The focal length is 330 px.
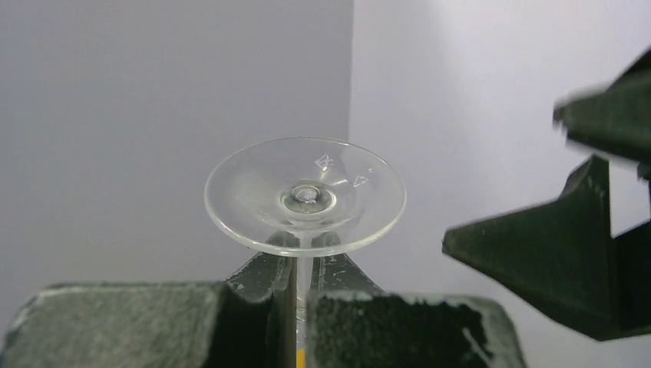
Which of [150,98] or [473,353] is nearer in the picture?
[473,353]

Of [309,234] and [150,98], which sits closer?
[309,234]

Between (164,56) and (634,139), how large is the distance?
52.8 cm

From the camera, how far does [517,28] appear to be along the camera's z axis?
499 mm

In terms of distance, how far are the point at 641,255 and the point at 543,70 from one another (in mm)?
424

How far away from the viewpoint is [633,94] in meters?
0.080

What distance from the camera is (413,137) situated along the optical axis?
2.116 ft

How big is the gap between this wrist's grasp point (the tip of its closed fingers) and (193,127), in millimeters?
435

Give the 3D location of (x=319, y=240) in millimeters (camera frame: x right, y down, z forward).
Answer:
(-1, 15, 93)

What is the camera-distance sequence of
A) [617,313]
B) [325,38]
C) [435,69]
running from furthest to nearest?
[325,38] > [435,69] > [617,313]

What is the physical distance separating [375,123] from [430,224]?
236 millimetres

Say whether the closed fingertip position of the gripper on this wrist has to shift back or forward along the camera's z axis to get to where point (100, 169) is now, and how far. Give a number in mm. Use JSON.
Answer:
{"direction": "forward", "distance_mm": 307}

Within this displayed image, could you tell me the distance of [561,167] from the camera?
0.469 m

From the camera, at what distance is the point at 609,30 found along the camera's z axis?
0.424m

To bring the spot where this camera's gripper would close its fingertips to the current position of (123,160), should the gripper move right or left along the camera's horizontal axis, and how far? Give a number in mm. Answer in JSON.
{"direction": "left", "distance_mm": 282}

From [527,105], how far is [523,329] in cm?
35.7

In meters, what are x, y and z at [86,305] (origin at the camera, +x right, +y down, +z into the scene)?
(-0.024, 0.012, 0.033)

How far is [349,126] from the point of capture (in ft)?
2.456

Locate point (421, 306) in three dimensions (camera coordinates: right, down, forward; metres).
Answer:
(0.010, 0.012, 0.033)

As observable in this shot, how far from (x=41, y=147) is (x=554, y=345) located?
30.43 inches

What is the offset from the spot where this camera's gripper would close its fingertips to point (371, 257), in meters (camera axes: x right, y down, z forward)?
(0.117, 0.150, 0.624)

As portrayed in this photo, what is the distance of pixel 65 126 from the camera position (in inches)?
16.53

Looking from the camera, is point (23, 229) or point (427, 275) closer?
point (23, 229)

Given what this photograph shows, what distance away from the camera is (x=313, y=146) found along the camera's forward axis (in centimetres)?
12.8

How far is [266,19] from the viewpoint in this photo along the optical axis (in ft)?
1.824

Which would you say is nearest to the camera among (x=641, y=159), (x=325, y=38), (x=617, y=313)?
(x=641, y=159)

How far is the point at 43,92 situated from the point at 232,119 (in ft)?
0.809
